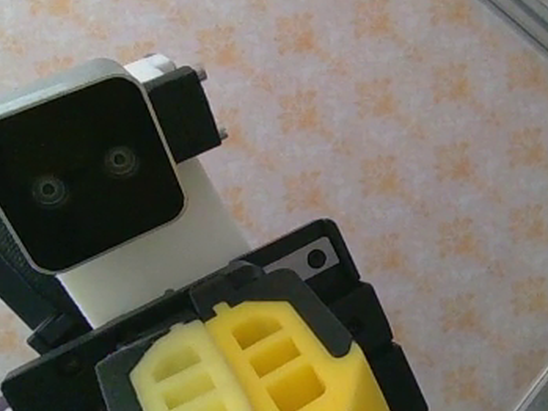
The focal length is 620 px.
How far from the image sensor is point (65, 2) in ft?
2.387

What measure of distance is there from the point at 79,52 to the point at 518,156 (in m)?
0.538

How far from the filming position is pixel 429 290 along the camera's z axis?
74.7 centimetres

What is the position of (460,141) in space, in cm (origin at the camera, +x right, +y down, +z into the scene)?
(22.9, -7.8, 73.7)

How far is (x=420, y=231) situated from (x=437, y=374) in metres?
0.183

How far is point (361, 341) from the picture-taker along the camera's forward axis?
0.181 meters

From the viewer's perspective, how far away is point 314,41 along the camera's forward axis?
0.730 metres

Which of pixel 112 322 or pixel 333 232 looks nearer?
pixel 112 322

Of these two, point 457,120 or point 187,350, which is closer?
point 187,350

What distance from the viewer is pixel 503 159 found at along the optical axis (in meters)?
0.738

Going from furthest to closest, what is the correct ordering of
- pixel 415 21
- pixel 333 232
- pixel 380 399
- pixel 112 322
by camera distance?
pixel 415 21 > pixel 333 232 > pixel 112 322 > pixel 380 399

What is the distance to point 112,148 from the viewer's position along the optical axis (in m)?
0.152

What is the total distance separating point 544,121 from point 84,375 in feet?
2.318

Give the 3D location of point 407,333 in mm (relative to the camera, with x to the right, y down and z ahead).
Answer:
(167, 160, 751)

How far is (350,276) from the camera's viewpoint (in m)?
0.190

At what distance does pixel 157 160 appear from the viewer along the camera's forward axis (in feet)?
0.517

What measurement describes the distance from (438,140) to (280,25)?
9.19 inches

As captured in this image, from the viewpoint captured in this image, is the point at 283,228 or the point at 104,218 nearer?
the point at 104,218

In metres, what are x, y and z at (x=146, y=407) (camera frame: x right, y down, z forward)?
(-0.025, 0.040, 0.124)

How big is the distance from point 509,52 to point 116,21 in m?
0.467

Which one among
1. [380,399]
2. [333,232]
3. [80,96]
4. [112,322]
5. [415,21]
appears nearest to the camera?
[380,399]

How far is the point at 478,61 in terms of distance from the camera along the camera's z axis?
0.731m

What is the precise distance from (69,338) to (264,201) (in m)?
0.492
